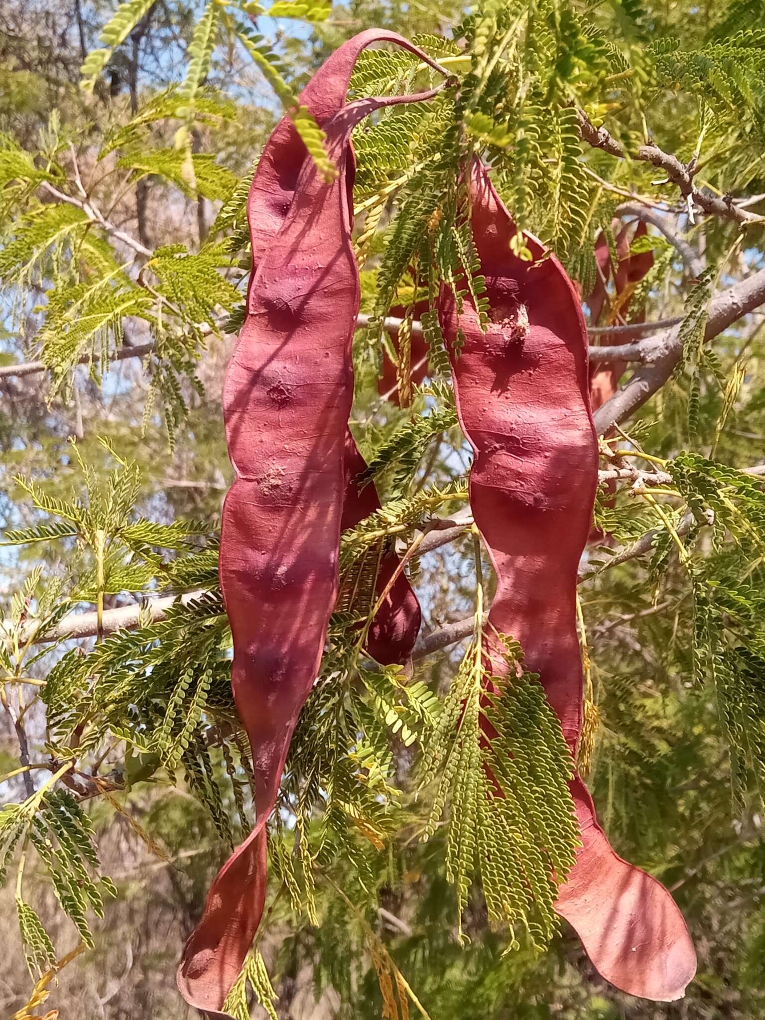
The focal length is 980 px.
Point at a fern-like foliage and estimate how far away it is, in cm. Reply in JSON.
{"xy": [504, 794], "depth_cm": 16.1}
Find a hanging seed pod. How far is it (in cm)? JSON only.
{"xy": [285, 480], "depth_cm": 16.3}
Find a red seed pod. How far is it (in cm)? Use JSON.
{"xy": [545, 554], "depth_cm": 16.6}
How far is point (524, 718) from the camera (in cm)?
16.4
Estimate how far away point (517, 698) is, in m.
0.165
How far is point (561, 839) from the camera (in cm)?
15.8
